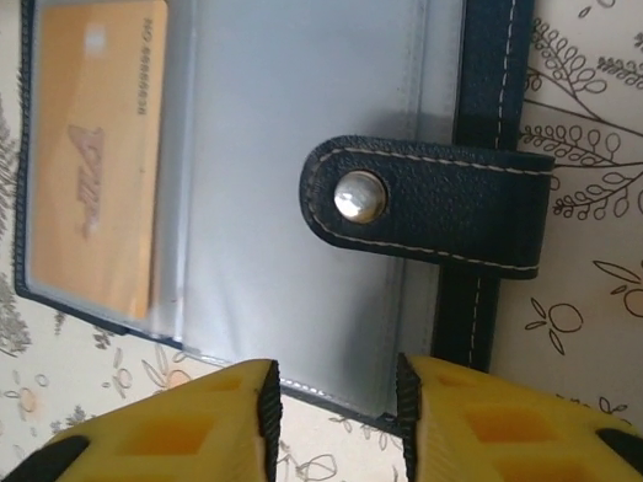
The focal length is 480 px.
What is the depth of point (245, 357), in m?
0.127
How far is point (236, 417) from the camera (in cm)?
6.7
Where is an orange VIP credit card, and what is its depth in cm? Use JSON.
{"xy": [101, 49], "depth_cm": 13.9}
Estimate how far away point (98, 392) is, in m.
0.156
